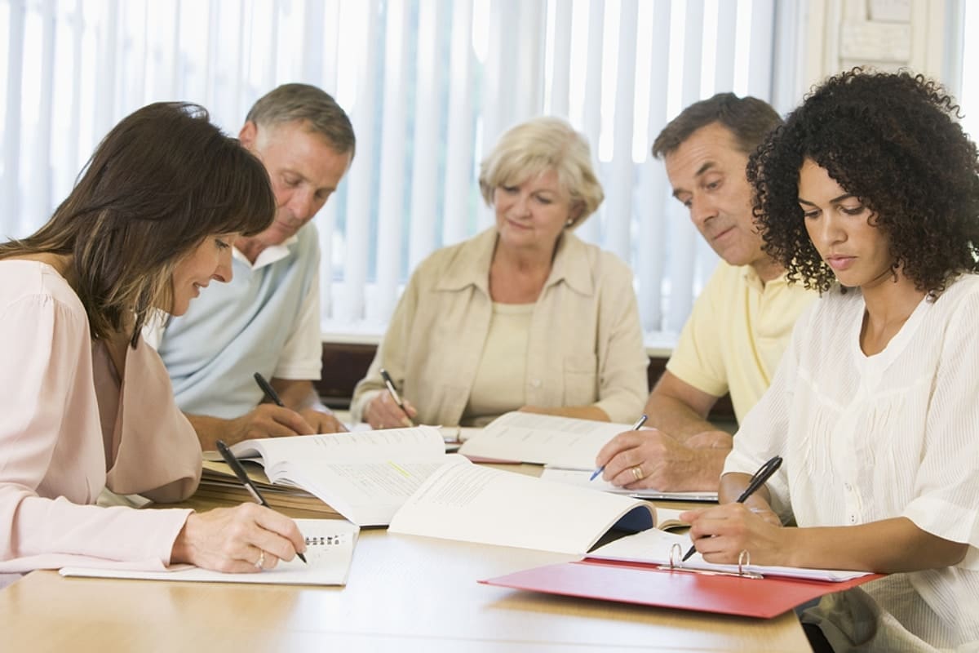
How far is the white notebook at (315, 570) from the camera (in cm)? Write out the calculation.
Opposite edges: (62, 568), (350, 566)
Physical size ~ 30.6 cm
Apparent size = sqrt((350 - 62)**2 + (568 - 566)**2) = 288 px
Focal length ~ 1120 px
Depth = focal length * physical size / apparent size = 1120 * 30.6 / 288 = 119.0 cm
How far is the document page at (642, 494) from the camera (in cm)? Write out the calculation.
Opposite edges: (542, 472), (714, 501)
Physical size ~ 28.1 cm
Apparent size = sqrt((714 - 542)**2 + (501 - 472)**2) = 174 px
Depth = focal length * physical size / apparent size = 1120 * 28.1 / 174 = 180.9 cm
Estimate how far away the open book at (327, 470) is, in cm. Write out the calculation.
Opposite edges: (234, 456), (444, 443)
Physical size ~ 30.7 cm
Apparent size = sqrt((444 - 234)**2 + (456 - 443)**2) = 210 px
Depth = focal length * physical size / apparent size = 1120 * 30.7 / 210 = 163.7 cm
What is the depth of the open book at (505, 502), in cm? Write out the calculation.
Opposite edges: (411, 495), (654, 525)
Physical size ~ 31.8 cm
Apparent size = sqrt((654 - 411)**2 + (525 - 495)**2) = 245 px
Depth = focal length * physical size / apparent size = 1120 * 31.8 / 245 = 145.4 cm
